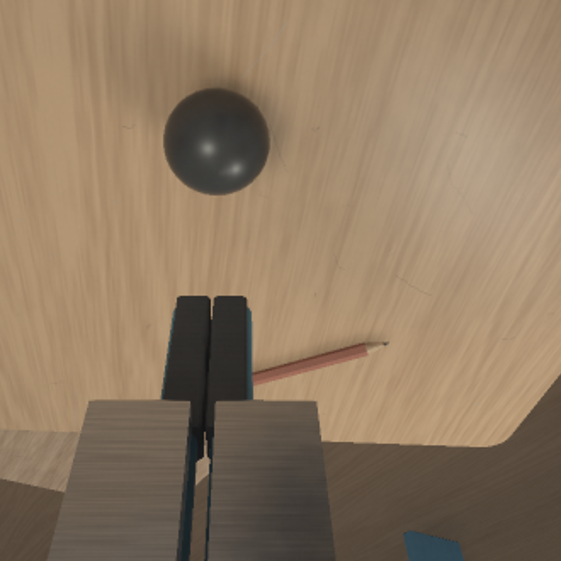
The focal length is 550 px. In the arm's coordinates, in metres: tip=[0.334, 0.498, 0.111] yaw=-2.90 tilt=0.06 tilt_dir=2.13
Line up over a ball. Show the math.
Ball: pixel (216, 141)
Spot straight below the gripper: (219, 103)
Error right in the picture ≈ -0.001 m
Error up in the picture ≈ -0.009 m
Picture right, in the arm's axes = (cos(yaw), sin(yaw)) = (cos(-2.90), sin(-2.90)) = (-0.971, -0.239)
Picture up, in the arm's axes = (-sin(yaw), cos(yaw)) = (0.239, -0.971)
Move = error right × picture right + error up × picture up = -0.001 × (-0.971, -0.239) + (-0.009) × (0.239, -0.971) = (-0.001, 0.009) m
New position = tip + move = (0.334, 0.498) + (-0.001, 0.009) = (0.333, 0.507) m
Length of the move = √((-0.001)² + 0.009²) = 0.009 m
Lined up to begin with (within 0.02 m)? 0.009 < 0.02, so yes
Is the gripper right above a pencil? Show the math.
Pencil: pixel (317, 362)
Spot straight below the gripper: (219, 103)
Error right in the picture ≈ 0.055 m
Error up in the picture ≈ -0.189 m
Picture right, in the arm's axes = (cos(yaw), sin(yaw)) = (cos(-2.90), sin(-2.90)) = (-0.971, -0.239)
Picture up, in the arm's axes = (-sin(yaw), cos(yaw)) = (0.239, -0.971)
Move = error right × picture right + error up × picture up = 0.055 × (-0.971, -0.239) + (-0.189) × (0.239, -0.971) = (-0.099, 0.170) m
New position = tip + move = (0.334, 0.498) + (-0.099, 0.170) = (0.235, 0.668) m
Length of the move = √((-0.099)² + 0.170²) = 0.197 m
Lined up (within 0.02 m)? 0.197 ≥ 0.02, so no
